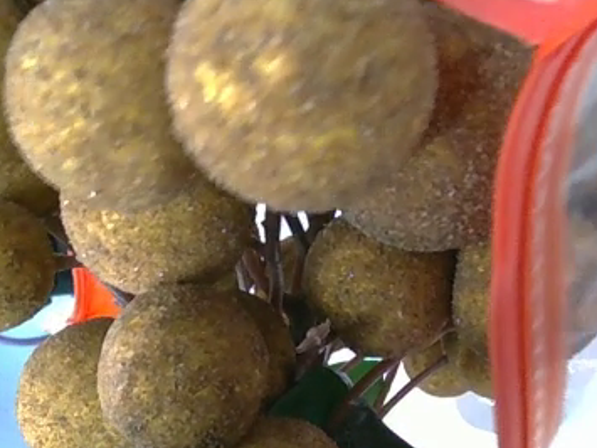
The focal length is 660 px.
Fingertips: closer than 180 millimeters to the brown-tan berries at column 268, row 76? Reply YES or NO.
YES

